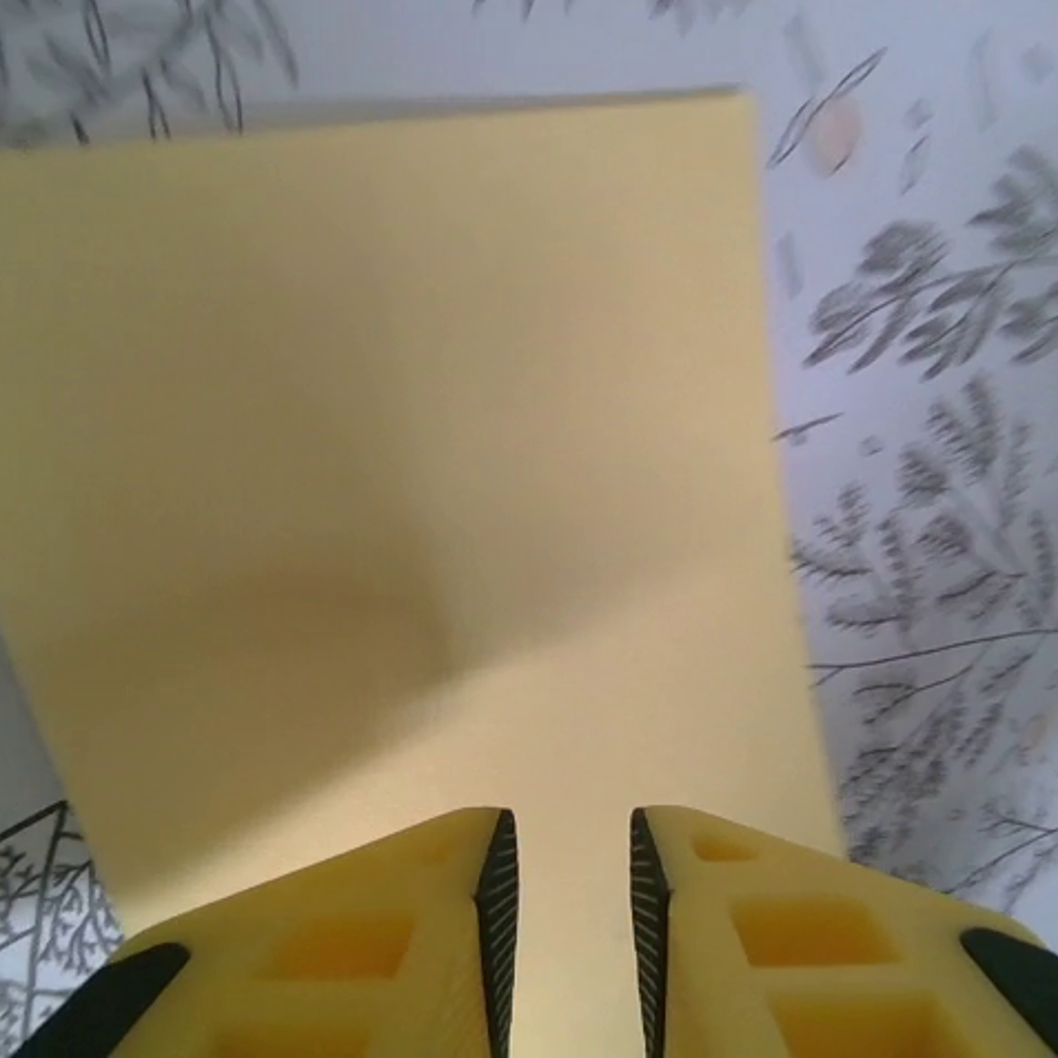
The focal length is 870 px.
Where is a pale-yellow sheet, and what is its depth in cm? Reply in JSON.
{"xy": [373, 482], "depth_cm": 9.7}
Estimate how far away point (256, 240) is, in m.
0.084
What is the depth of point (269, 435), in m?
0.089
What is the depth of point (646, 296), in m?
0.110
